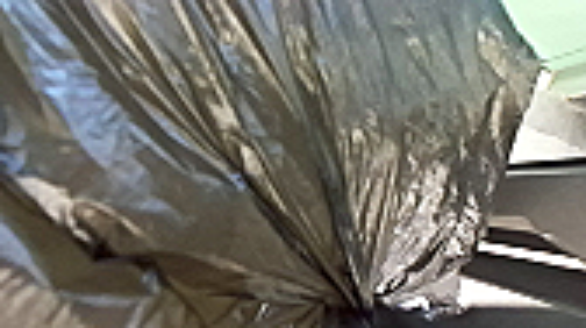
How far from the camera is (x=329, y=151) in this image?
13.3 cm

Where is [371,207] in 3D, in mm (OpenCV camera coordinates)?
(34, 19, 135)

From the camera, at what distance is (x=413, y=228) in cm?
14.5

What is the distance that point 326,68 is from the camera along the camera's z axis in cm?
13.3

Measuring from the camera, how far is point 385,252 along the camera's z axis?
0.14 m

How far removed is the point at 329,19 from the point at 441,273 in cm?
13.4

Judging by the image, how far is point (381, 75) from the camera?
5.50 inches

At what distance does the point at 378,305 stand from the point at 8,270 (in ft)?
0.43

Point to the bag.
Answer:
(263, 130)

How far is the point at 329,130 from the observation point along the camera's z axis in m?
0.13

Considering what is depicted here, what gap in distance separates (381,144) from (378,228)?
0.119 feet

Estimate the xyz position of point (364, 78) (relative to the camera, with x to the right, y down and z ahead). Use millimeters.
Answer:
(31, -37, 137)

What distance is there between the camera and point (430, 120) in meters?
0.15

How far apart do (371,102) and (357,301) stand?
0.08 metres

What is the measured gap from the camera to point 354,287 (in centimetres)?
13.1
